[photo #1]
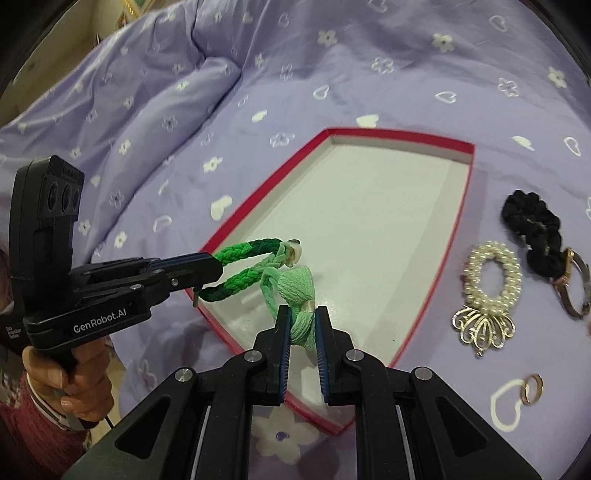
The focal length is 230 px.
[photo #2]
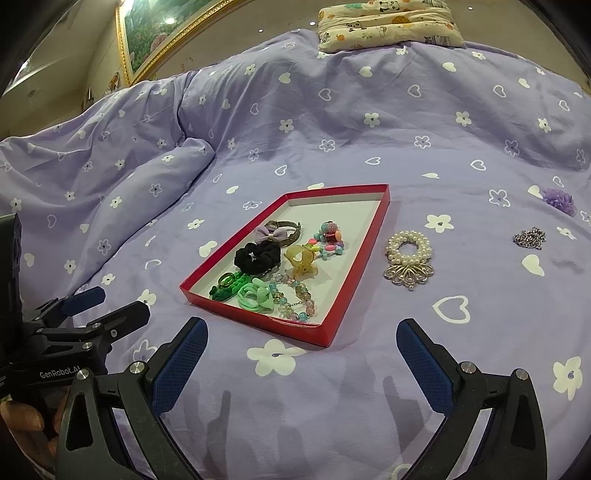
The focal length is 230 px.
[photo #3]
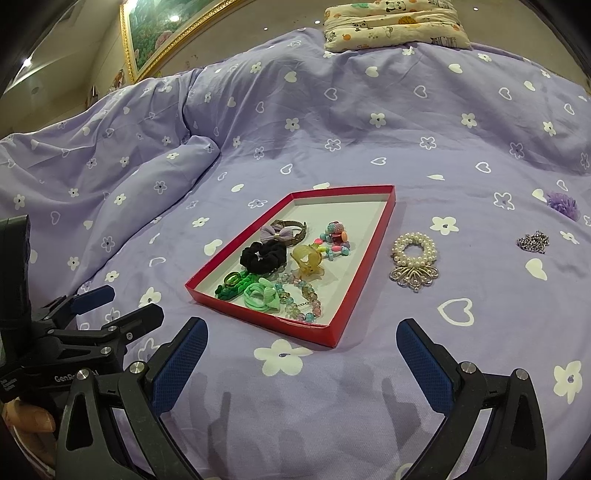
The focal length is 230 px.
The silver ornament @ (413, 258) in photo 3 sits 22.5 cm from the camera.
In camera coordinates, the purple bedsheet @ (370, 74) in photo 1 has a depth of 31.6 cm.
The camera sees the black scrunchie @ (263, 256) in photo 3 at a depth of 28.2 cm.
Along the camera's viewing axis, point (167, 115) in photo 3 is 72.9 cm out.
